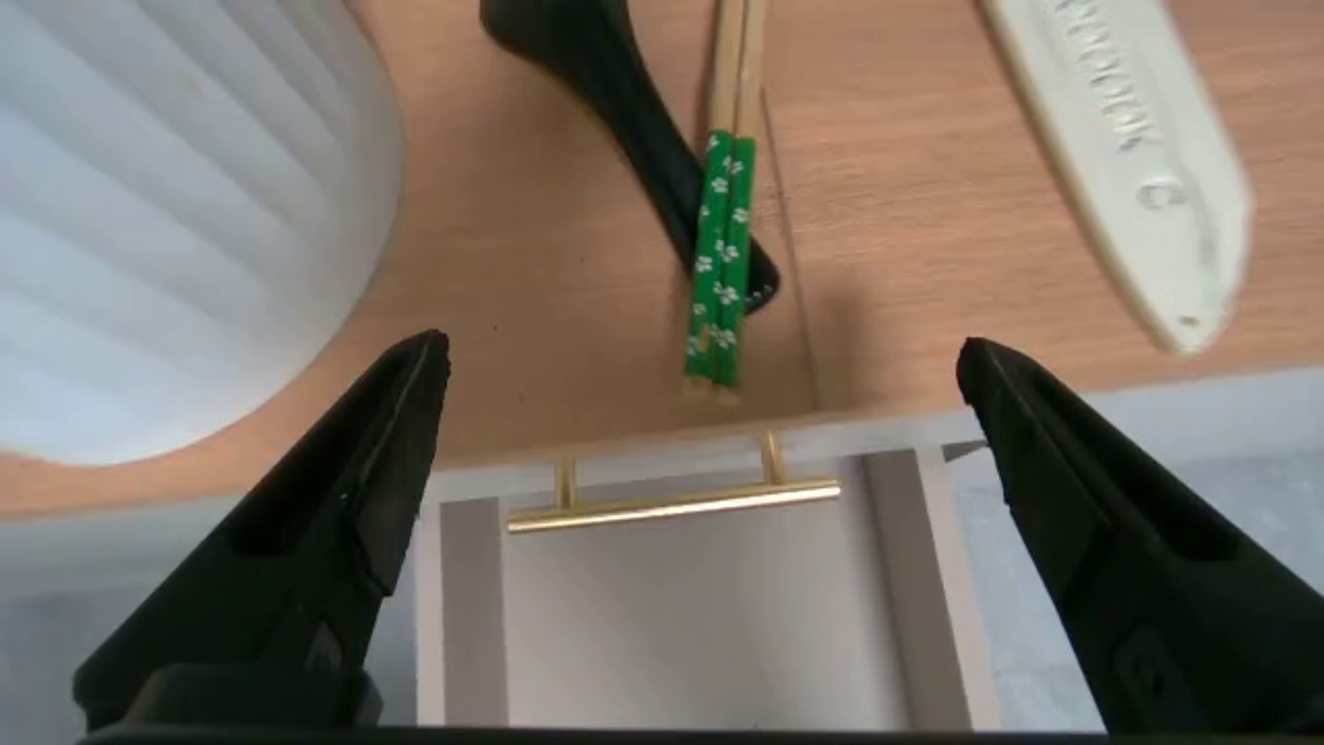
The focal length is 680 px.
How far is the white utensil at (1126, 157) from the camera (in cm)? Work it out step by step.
Physical size ≈ 5.1 cm
Opposite edges: (1064, 189), (1214, 114)
Size in pixels = √((1214 − 1064)² + (189 − 114)²) = 168 px
Depth = focal length × physical size / size in pixels = 680 × 5.1 / 168 = 20.6 cm
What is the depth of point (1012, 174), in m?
0.22
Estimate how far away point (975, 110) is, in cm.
22.6
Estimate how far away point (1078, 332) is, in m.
0.20
